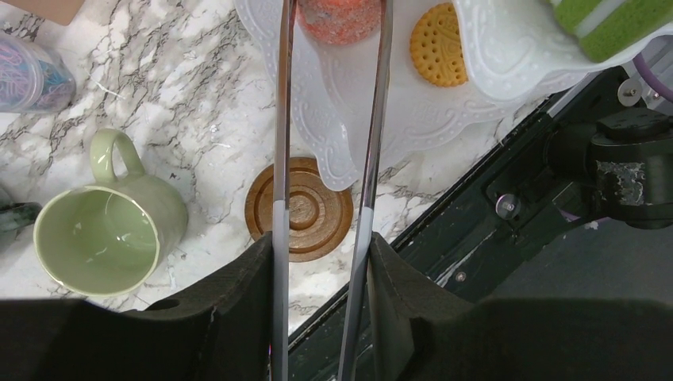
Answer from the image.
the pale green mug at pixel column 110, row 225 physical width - 0.082 m
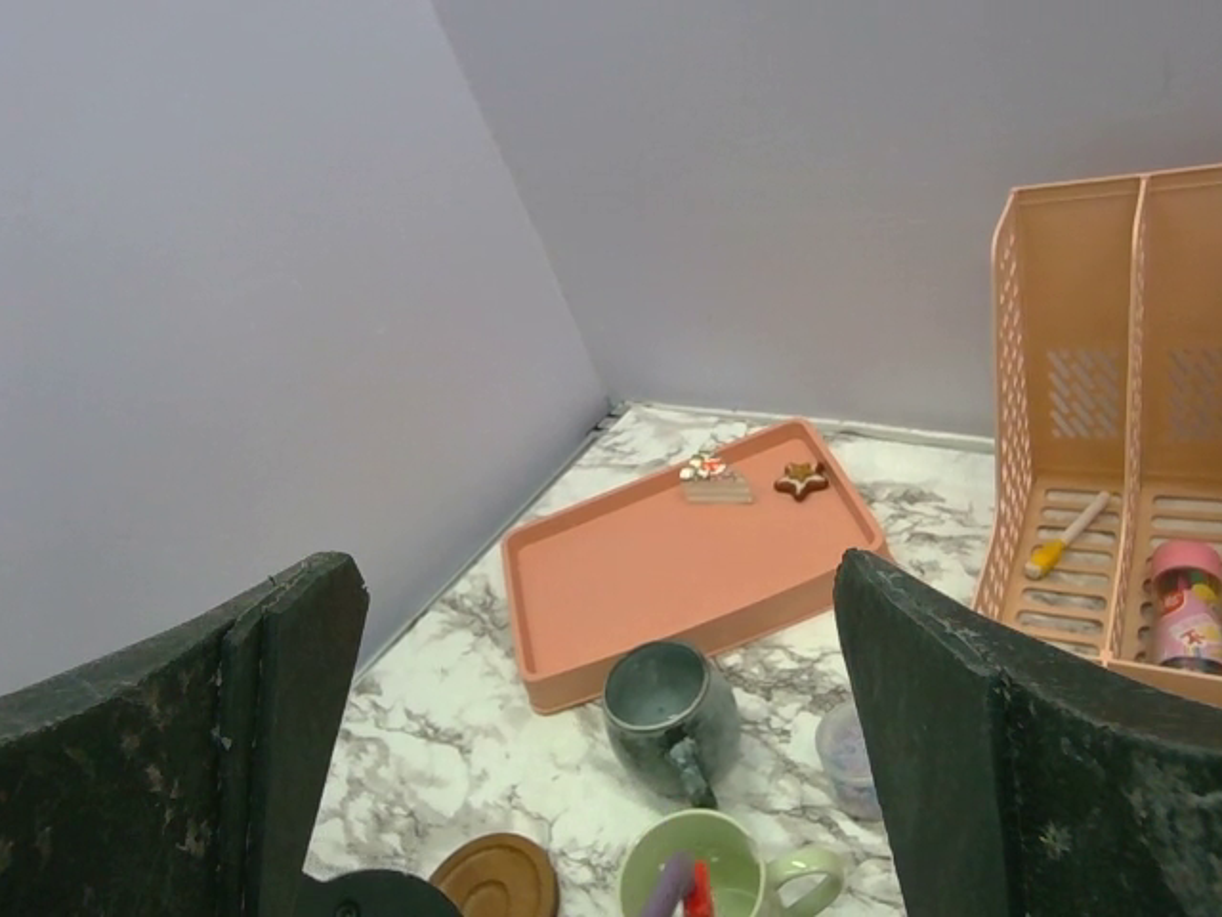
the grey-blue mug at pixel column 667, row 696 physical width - 0.098 m
